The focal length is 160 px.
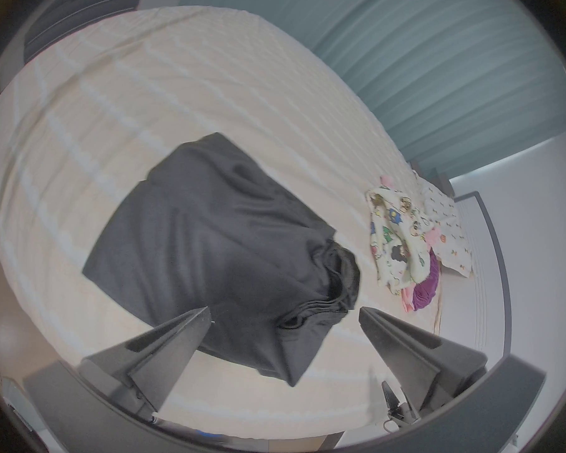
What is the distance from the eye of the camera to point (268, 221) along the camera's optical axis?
198 mm

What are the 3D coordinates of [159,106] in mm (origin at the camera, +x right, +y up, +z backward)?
(-178, 176, -166)

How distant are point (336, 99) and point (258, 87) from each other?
16.91 inches

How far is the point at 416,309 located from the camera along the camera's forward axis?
42.9 centimetres

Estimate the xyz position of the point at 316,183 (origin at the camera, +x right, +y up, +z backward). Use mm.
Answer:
(63, 80, -294)

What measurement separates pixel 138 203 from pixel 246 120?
211 mm

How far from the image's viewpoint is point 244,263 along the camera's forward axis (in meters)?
0.17

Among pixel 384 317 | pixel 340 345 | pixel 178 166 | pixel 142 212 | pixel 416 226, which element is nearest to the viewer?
pixel 384 317

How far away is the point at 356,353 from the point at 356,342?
1.01 inches

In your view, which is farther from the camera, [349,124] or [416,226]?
[349,124]

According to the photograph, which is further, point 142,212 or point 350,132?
point 350,132

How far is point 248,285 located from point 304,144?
28.4 cm

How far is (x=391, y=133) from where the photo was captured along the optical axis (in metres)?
1.16

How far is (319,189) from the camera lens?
295mm

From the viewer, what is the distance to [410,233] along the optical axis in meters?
0.34

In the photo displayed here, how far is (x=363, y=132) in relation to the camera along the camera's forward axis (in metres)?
0.57

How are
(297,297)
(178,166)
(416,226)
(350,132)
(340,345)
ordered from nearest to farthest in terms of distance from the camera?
(178,166), (297,297), (340,345), (416,226), (350,132)

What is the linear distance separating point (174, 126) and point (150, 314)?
0.23 m

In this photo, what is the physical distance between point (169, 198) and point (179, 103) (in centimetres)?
16.7

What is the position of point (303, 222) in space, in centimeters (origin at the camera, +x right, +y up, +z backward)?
(2.9, 0.6, -22.4)

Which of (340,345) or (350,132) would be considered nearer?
(340,345)

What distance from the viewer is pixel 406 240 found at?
32.0 cm

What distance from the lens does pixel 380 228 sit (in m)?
0.35
